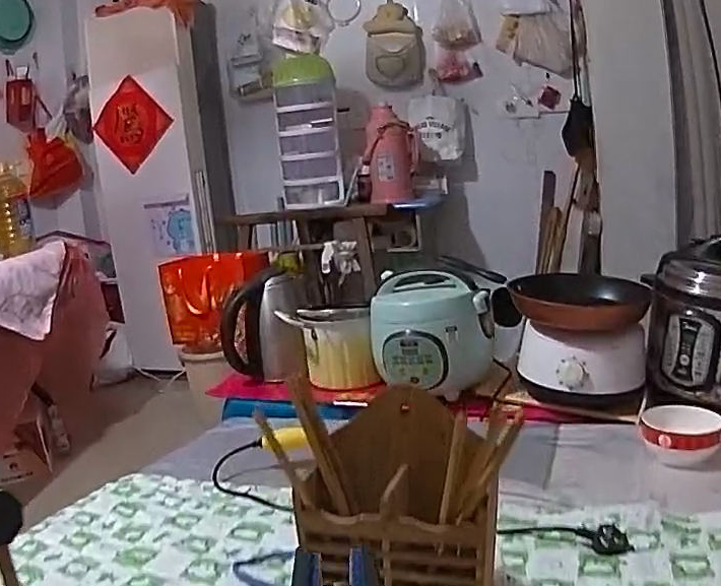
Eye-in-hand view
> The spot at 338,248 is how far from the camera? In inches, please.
Approx. 89.9 in.
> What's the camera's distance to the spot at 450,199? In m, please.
Approx. 2.618 m.
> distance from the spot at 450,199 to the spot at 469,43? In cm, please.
Approx. 67.9 cm.
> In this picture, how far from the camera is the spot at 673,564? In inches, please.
Approx. 19.6 in.
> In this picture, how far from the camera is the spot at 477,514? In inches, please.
Approx. 15.8 in.
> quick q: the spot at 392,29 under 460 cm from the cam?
Yep.
